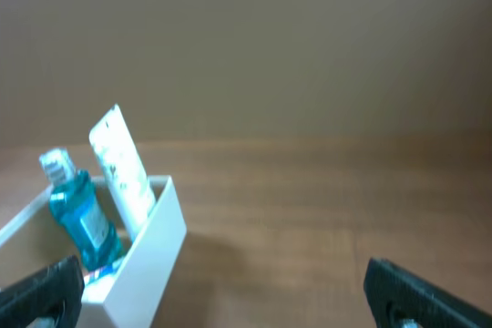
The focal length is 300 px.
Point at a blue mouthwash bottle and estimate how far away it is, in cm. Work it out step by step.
Pixel: (75, 209)
Edge pixels: (55, 219), (96, 199)
Size in pixels = √((96 − 55)² + (219 − 199)²) = 46 px
True size ≈ 5.4 cm
Distance = focal length × true size / size in pixels = 300 × 5.4 / 46 = 35.2 cm
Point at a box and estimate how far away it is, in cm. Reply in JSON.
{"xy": [30, 244], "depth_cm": 38.7}
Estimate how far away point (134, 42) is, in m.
0.61
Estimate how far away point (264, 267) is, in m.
0.38
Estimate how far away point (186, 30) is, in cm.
57.8
